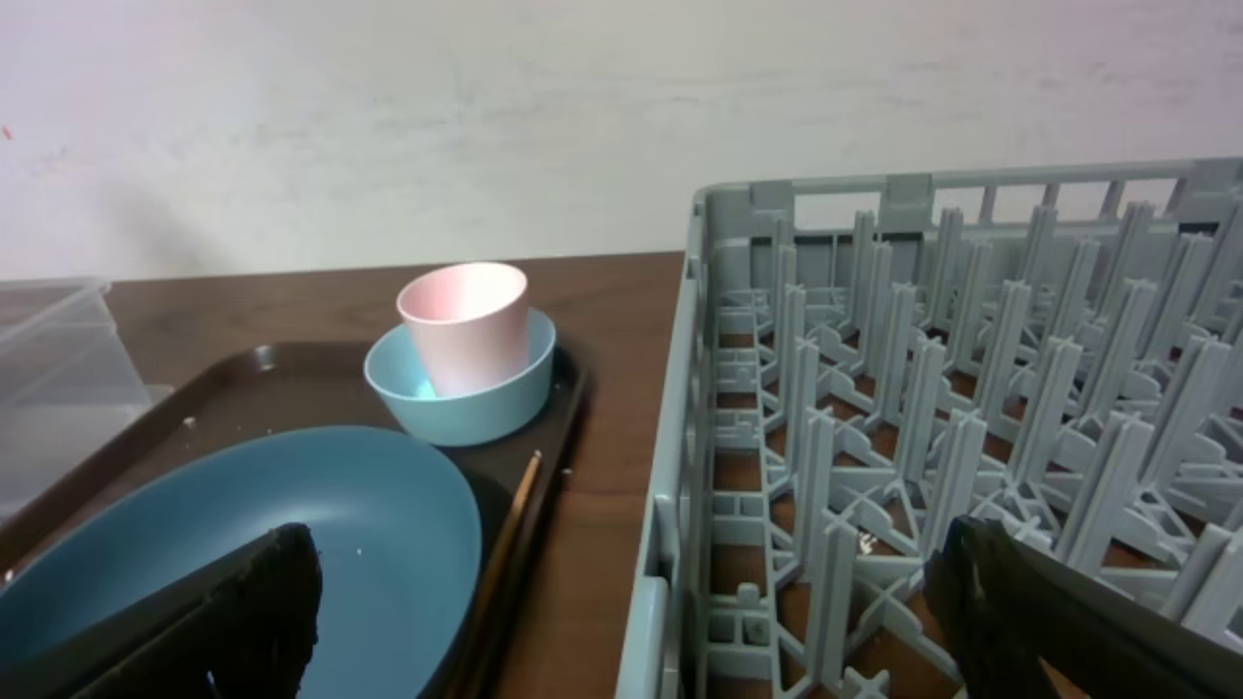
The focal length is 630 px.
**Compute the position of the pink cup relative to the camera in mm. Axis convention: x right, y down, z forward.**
(-72, -2, 350)

